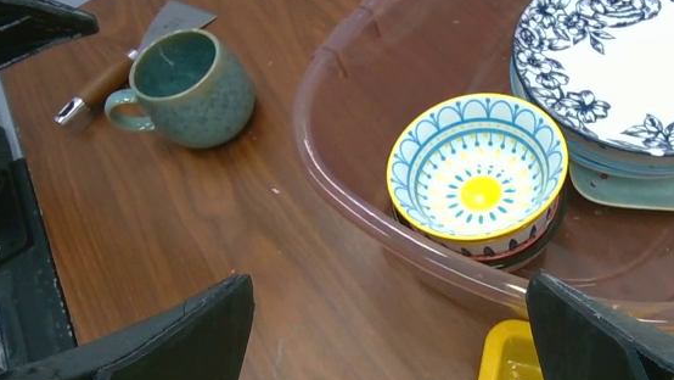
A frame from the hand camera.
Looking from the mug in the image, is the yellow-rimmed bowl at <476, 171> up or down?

down

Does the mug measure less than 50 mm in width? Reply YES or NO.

NO

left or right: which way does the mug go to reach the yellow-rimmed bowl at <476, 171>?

right

